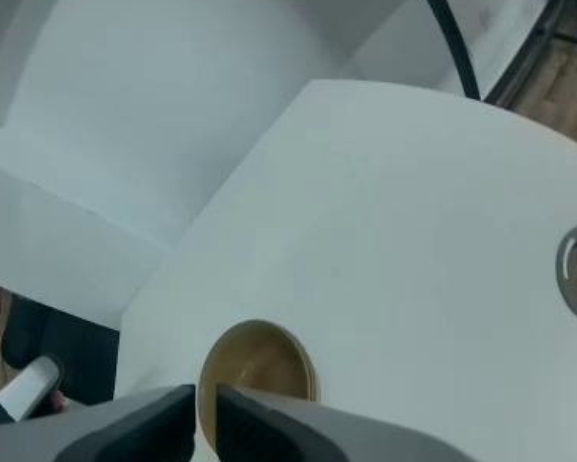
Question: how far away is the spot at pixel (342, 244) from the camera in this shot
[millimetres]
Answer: 249 mm

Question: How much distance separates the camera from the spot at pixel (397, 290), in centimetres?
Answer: 19.3 cm

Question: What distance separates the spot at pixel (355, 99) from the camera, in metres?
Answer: 0.354 m

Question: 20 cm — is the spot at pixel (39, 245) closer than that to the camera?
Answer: nope

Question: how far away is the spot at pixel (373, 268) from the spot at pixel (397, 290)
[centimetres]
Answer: 3.0 cm

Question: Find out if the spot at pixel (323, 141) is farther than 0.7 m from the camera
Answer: nope

